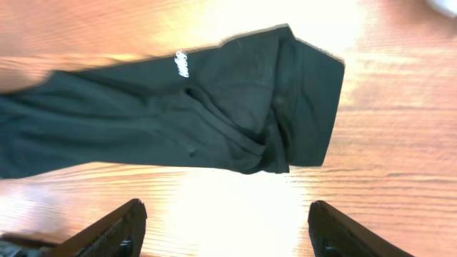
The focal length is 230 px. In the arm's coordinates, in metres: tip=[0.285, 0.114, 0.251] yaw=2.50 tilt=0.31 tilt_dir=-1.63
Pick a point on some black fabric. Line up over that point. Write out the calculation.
Black fabric: at (240, 118)
Going straight down, the gripper lands at: (257, 123)
Gap right in the image: about -0.025 m
Gap up in the image: about 0.006 m
Image right, in the arm's axes = (cos(yaw), sin(yaw)) = (cos(2.50), sin(2.50)) = (-0.801, 0.598)
Image up, in the arm's axes = (-sin(yaw), cos(yaw)) = (-0.598, -0.801)
Move = gap right * image right + gap up * image up = -0.025 * (-0.801, 0.598) + 0.006 * (-0.598, -0.801) = (0.016, -0.020) m
Target = tip + move = (0.285, 0.114) + (0.016, -0.020) = (0.301, 0.094) m
Length of the move = sqrt(0.016^2 + (-0.020)^2) = 0.026 m
Lined up already (within 0.02 m)? 0.026 >= 0.02, so no
